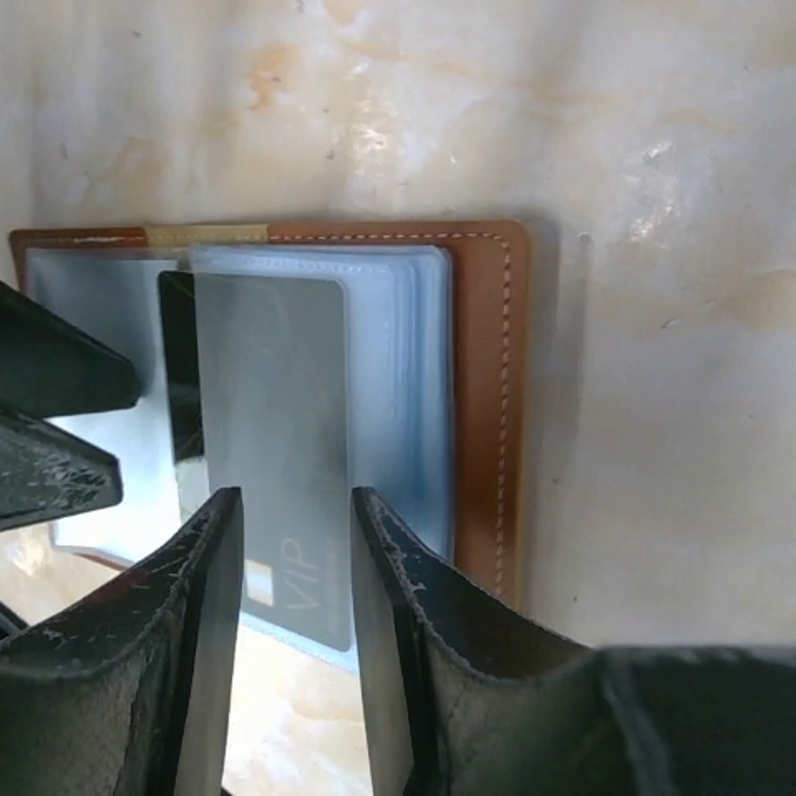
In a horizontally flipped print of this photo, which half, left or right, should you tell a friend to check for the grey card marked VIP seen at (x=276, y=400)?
Right.
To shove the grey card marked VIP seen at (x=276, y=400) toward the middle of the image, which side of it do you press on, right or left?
Left.
